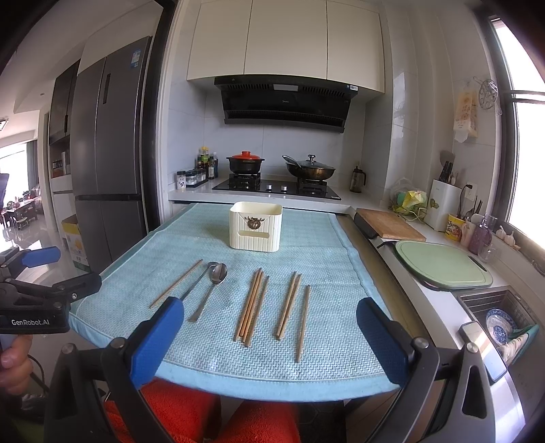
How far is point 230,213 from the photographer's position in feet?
2.073

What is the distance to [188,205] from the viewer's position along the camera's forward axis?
107.4 centimetres

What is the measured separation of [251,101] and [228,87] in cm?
18.8

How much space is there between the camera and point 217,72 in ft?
3.213

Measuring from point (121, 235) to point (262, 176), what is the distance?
115.9 centimetres

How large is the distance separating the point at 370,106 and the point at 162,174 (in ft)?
4.863

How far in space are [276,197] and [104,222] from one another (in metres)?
1.249

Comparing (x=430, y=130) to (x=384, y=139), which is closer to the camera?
(x=430, y=130)

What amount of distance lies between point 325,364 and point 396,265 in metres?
0.380

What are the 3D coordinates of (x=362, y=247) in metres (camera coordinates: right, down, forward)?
(0.359, 0.044, 0.748)

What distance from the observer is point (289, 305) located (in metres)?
0.448

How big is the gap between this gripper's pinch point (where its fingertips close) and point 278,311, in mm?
330

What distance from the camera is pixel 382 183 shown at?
111.0cm

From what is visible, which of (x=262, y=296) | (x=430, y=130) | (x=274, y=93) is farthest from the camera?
(x=274, y=93)

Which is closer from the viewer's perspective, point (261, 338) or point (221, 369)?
point (221, 369)

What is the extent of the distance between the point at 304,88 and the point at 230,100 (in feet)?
1.695

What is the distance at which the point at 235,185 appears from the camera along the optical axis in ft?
4.262

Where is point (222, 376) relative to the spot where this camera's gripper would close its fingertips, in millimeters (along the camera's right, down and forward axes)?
(-78, 193, 153)

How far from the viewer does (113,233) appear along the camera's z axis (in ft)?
3.976

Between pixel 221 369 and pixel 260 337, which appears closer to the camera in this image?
pixel 221 369

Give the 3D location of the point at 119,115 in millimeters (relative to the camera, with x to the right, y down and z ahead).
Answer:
(-917, -736, 881)

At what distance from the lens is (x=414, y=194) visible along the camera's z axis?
85.5 centimetres

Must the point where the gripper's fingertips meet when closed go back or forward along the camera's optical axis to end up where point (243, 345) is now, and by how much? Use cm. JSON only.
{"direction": "forward", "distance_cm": 21.4}

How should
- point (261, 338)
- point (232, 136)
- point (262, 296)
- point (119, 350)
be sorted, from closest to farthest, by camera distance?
point (119, 350)
point (261, 338)
point (262, 296)
point (232, 136)

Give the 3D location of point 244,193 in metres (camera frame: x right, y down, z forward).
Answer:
(-0.133, -0.228, 1.118)

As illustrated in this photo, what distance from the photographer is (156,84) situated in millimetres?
789

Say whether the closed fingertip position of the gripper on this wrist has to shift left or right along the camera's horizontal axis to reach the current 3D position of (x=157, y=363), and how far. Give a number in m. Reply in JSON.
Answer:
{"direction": "left", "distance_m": 0.055}
